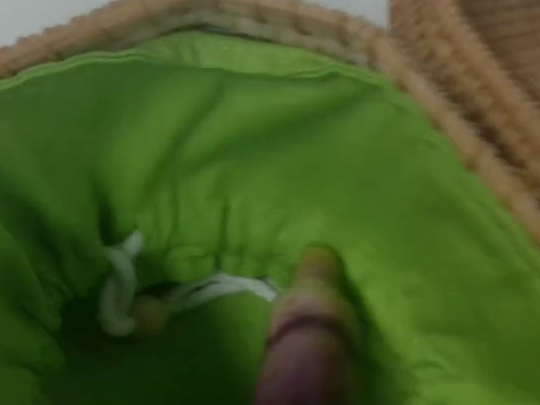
(1) What's the distance to the spot at <189, 215> from the camera position (millimetres)? Roughly is fine. Return JSON.
Solution: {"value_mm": 318}
(2) Determine the distance from the spot at <161, 355> to the spot at <84, 230>. (Unit: millimetres) Roughly is fine. Return JSON.
Solution: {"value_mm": 59}
(3) What's the distance to the spot at <418, 330> from the camera position (millimetres)? Roughly is fine. Return JSON.
Solution: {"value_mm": 293}
(4) distance from camera to the spot at <161, 355> (millimetres)? Roughly is fine. Return JSON.
Solution: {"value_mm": 327}
(5) How far is the spot at <84, 230> from me, looking through this camera (millimetres)? Roughly is fine. Return JSON.
Solution: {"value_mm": 299}
(6) How far from the camera would you say the spot at <74, 371> is (millimetres)? Roughly is fine. Return JSON.
Solution: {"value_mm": 313}
(7) How far away from the viewer does the spot at <110, 334> sit (millimetres)? Roughly is fine. Return JSON.
Solution: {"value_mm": 323}
(8) Quick one: depth of the spot at <220, 171> (millimetres)? Roughly is fine. Return JSON.
Solution: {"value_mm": 305}
